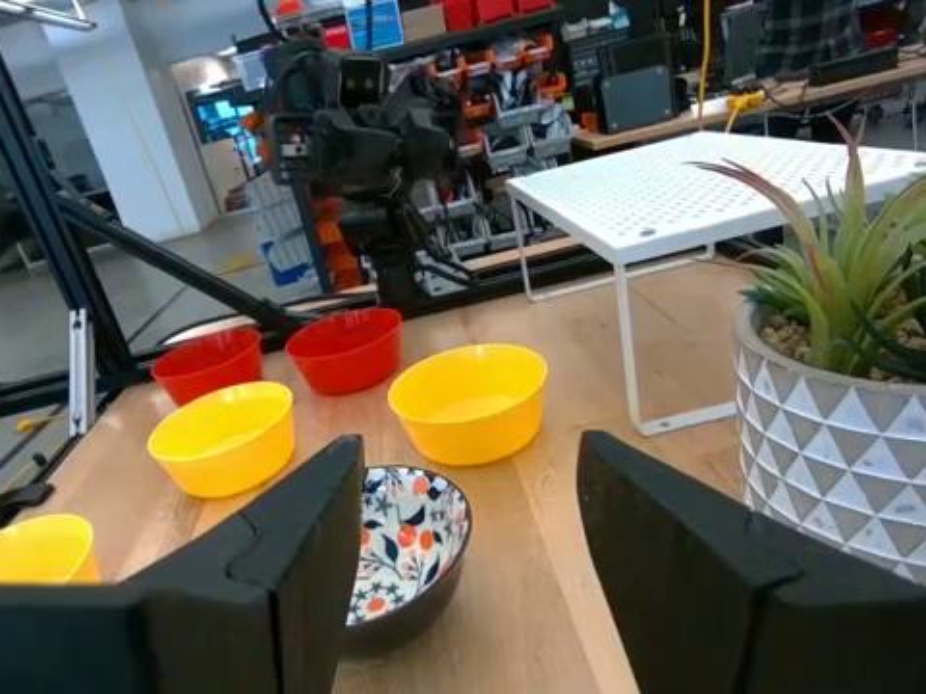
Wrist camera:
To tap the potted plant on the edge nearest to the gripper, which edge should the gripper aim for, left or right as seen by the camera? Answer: left
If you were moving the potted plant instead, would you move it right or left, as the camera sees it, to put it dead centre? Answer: left
